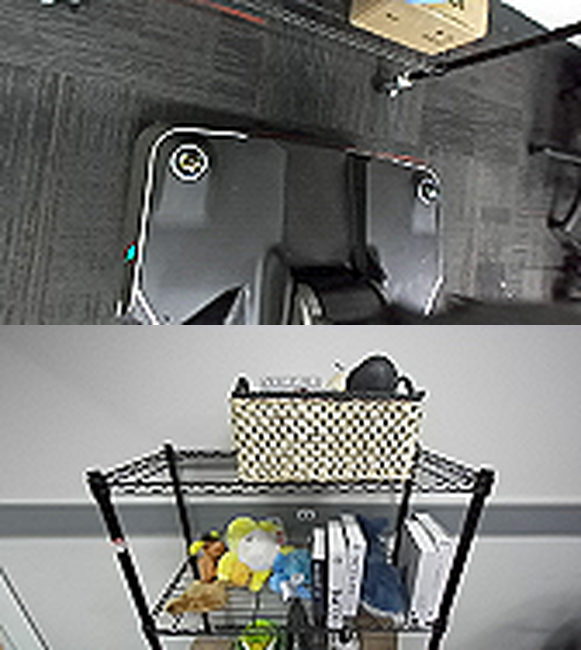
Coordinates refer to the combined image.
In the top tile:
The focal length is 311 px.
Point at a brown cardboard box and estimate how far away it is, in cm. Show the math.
Position in the image: (420, 19)
Edge pixels: (365, 28), (485, 28)
Span in pixels = 485 − 365 = 120 px
Real span ≈ 26.4 cm
Depth = focal length × real span / span in pixels = 311 × 26.4 / 120 = 68.4 cm
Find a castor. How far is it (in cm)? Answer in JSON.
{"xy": [392, 81], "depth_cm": 95.4}
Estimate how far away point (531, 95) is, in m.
1.444
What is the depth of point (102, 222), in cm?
66.2
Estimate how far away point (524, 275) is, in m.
1.455
